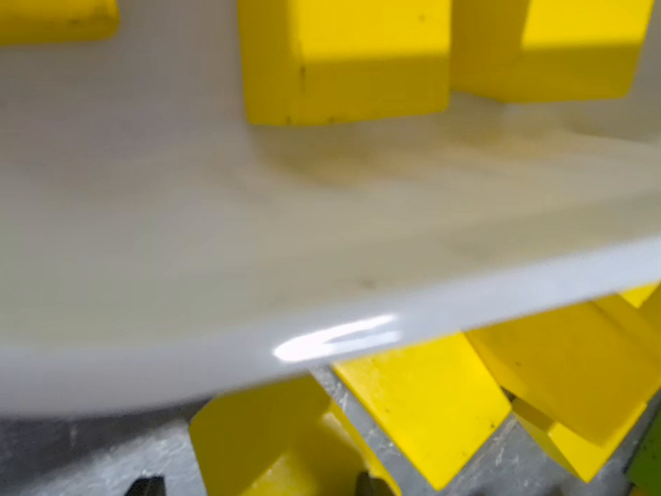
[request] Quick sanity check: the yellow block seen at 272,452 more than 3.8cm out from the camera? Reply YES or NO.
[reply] YES
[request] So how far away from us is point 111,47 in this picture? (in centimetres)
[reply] 8.1cm.
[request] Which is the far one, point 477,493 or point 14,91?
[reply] Point 477,493 lies farther out.
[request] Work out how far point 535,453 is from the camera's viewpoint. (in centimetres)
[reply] Somewhere near 17.0cm.
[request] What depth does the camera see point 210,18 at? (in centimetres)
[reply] It's about 8.9cm away.
